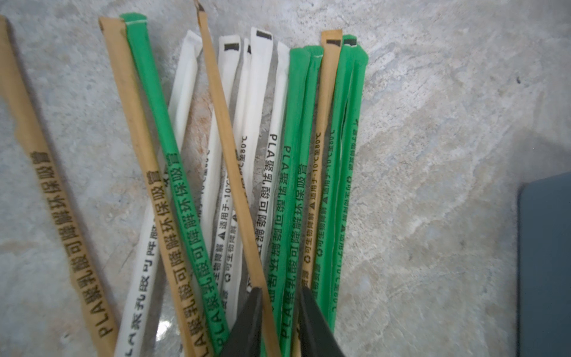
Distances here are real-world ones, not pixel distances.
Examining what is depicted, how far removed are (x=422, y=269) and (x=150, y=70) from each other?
197 millimetres

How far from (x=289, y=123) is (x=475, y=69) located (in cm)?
17.5

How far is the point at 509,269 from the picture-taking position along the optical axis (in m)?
0.144

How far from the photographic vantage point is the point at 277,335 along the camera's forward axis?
0.346 feet

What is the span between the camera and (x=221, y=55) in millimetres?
127

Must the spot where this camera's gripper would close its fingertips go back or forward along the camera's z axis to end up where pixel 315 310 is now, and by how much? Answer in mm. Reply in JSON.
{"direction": "back", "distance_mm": 18}

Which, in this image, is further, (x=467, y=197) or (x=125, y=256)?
(x=467, y=197)

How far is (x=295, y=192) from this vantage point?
0.399 ft

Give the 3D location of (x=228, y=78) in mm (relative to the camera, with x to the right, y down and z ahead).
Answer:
(-33, -59, 124)

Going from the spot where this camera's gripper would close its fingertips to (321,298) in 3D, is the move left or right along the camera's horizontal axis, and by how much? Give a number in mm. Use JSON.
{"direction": "right", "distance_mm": 22}

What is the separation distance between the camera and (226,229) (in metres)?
0.110

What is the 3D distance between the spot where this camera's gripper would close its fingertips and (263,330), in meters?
0.024

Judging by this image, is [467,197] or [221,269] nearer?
[221,269]

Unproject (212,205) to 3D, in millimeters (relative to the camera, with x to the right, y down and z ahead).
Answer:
(-39, 13, 112)

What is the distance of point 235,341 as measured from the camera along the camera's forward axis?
0.063m

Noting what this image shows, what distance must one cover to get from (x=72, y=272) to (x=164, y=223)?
48 mm

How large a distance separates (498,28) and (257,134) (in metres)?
0.244

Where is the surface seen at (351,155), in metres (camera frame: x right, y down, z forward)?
(0.044, -0.015, 0.129)

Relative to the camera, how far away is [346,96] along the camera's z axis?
0.135 metres

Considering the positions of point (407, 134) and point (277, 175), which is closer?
point (277, 175)

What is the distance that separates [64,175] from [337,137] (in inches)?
6.09

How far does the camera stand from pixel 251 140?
11.8cm

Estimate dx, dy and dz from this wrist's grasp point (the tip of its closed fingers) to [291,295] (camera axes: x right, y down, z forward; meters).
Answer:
(0.005, 0.009, 0.015)

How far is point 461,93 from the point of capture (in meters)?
0.163

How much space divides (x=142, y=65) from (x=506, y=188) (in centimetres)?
26.0
